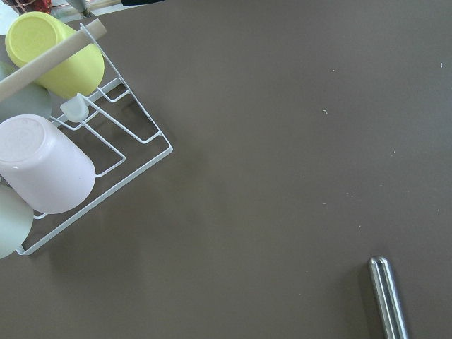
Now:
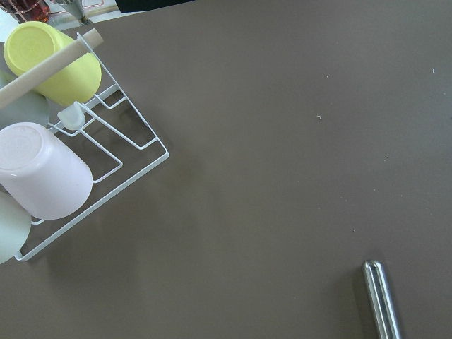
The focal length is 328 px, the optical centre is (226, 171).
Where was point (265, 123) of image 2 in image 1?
[270, 118]
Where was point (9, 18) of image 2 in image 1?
[10, 11]
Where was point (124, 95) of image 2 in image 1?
[127, 89]
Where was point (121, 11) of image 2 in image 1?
[124, 4]
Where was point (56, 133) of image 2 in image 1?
[59, 127]
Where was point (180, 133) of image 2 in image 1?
[183, 127]
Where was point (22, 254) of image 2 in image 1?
[24, 249]
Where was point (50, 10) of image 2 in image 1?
[52, 4]
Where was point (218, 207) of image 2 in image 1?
[222, 203]
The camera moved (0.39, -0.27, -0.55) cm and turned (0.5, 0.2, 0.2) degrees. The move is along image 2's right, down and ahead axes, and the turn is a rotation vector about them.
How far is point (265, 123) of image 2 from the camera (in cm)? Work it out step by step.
Match in image 1: (270, 118)
Lens distortion: small
Corrected for the turn = (270, 118) rotated by (-0.5, -0.2, -0.2) degrees = (269, 121)
Parallax in x = 269 - 265 = 4 px, too small to triangulate
Estimated depth: about 44.8 cm
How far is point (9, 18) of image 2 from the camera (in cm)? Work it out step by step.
Match in image 1: (10, 11)
Lens distortion: small
Corrected for the turn = (10, 11) rotated by (-0.5, -0.2, -0.2) degrees = (9, 15)
Parallax in y = 15 - 18 = -3 px, too small to triangulate
Estimated depth: about 62.2 cm
